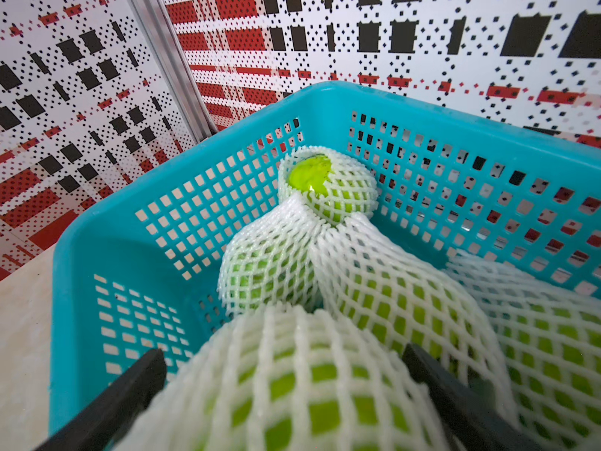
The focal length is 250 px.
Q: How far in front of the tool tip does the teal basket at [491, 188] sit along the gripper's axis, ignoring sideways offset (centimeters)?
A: 9.9
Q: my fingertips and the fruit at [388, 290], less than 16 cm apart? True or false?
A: true
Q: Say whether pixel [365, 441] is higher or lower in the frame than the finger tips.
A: lower
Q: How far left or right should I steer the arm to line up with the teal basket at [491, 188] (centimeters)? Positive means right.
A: 14.2
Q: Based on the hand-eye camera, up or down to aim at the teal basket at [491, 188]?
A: up
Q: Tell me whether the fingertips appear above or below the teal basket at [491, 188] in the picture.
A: below
